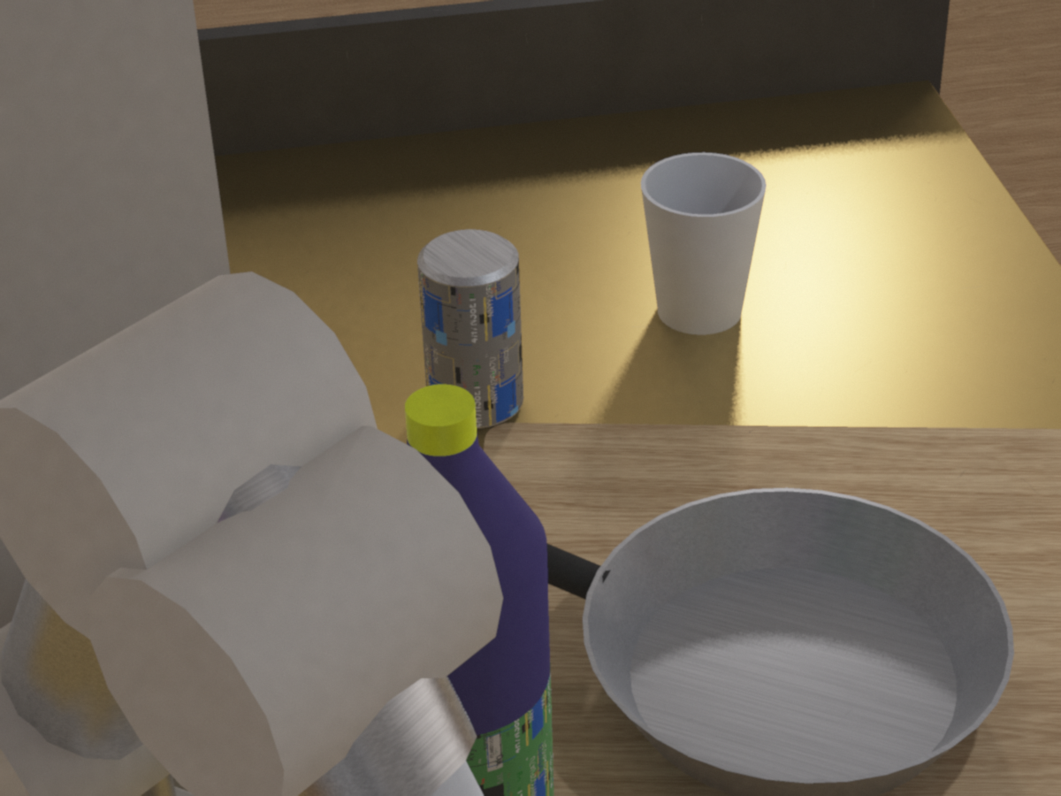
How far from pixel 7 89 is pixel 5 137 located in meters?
0.022

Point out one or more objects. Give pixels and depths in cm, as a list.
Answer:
- pan (793,640): 117.5 cm
- can (473,320): 129.6 cm

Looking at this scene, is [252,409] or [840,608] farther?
[840,608]

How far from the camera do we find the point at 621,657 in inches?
45.46

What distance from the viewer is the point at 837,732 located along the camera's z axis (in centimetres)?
111.6

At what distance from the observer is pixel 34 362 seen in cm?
91.4

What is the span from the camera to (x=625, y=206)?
62.23 inches

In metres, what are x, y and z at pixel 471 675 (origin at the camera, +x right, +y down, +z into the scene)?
(-0.026, 0.123, 0.891)

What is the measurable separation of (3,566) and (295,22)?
75.5 centimetres

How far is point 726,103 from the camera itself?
1711 mm

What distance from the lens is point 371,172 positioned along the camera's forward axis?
163.4 centimetres

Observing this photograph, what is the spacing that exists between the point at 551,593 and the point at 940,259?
46.9cm

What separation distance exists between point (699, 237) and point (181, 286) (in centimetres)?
53.9

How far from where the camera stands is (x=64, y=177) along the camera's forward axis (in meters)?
0.867

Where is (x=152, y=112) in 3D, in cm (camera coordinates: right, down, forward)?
(-16.2, -12.2, 86.2)

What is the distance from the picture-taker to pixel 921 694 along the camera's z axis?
1.137 meters

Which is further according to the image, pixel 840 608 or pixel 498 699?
pixel 840 608
